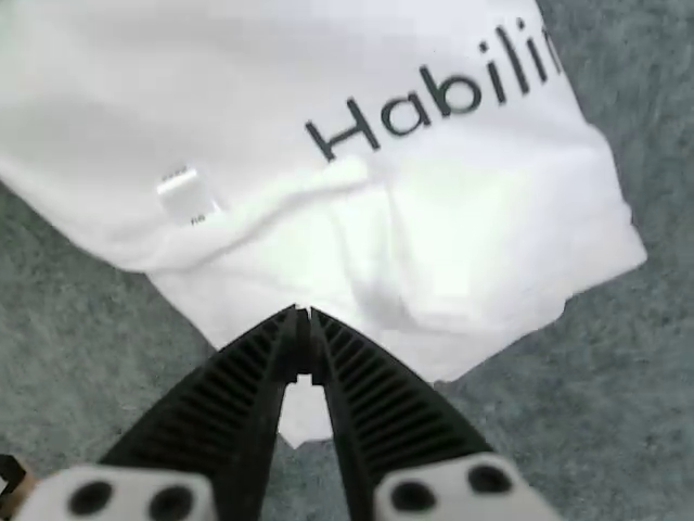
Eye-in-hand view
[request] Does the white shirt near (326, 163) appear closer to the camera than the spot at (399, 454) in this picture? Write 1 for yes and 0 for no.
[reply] 0
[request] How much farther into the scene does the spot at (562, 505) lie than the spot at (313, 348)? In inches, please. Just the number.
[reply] 5.0
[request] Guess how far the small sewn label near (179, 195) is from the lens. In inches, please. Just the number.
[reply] 7.0
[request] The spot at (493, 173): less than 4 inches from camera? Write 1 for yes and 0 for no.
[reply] 0
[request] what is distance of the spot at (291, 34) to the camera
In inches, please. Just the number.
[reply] 6.1
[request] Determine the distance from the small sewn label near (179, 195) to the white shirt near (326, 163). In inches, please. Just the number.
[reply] 2.1
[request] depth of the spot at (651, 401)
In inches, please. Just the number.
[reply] 8.6
